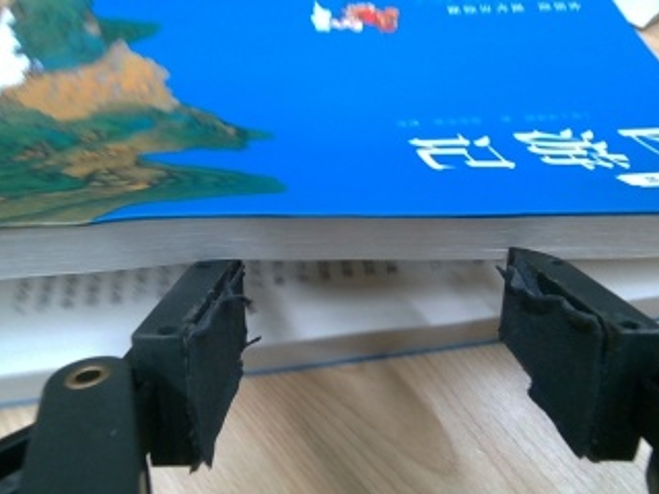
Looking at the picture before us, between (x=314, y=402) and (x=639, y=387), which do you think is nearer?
(x=639, y=387)

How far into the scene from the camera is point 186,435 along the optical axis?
67mm

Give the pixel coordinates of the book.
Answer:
(394,93)

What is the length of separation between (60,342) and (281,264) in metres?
0.060

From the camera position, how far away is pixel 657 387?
2.48 inches

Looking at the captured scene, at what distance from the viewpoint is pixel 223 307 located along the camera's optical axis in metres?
0.078

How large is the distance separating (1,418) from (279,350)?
0.266ft

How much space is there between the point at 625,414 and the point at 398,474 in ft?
0.225

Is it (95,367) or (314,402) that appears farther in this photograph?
(314,402)

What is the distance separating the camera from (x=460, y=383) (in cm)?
13.2

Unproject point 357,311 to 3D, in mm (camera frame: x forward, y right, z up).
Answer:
(124, 8, -18)

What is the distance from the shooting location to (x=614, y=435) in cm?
6.8

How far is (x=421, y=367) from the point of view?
134mm

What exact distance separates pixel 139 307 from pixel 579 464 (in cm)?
12.2

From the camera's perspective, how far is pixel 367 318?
123mm

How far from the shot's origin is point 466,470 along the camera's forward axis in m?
0.120

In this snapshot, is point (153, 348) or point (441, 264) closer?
point (153, 348)

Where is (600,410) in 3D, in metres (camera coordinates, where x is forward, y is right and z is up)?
(0.067, 0.041, -0.025)
